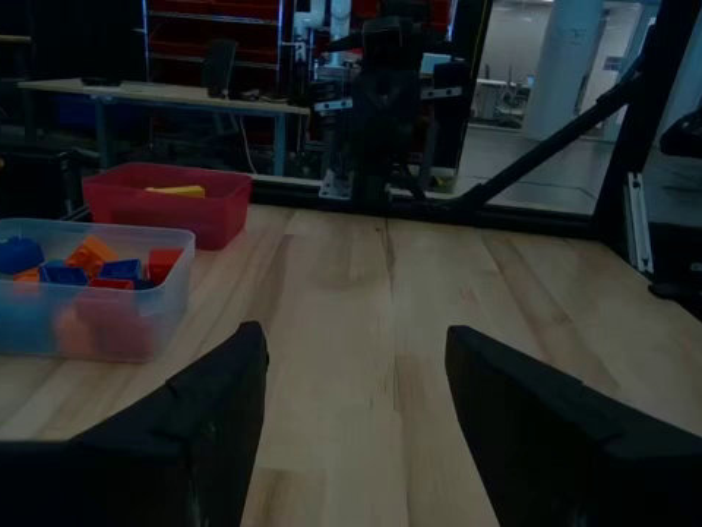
end effector approach distance the small blue block at (13, 255) (inches)	11.6
lateral gap from the gripper to the small blue block at (13, 255) (inches)	11.1 to the left
